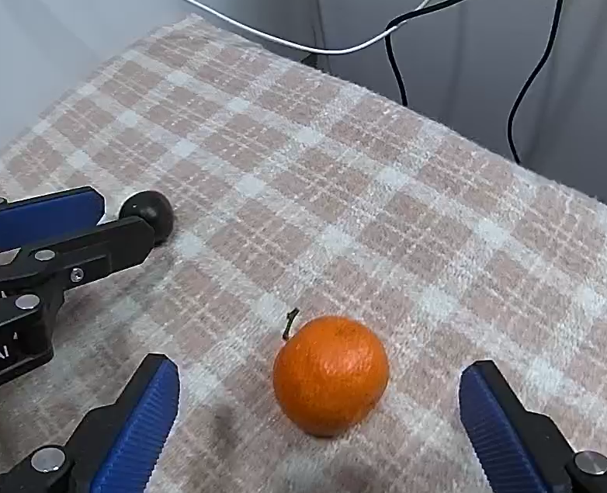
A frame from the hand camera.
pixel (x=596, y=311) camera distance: 16 cm
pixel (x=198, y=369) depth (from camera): 17 cm
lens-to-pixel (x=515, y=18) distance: 30 cm
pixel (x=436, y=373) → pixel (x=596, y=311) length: 7 cm
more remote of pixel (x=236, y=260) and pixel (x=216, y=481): pixel (x=236, y=260)
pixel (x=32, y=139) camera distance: 26 cm
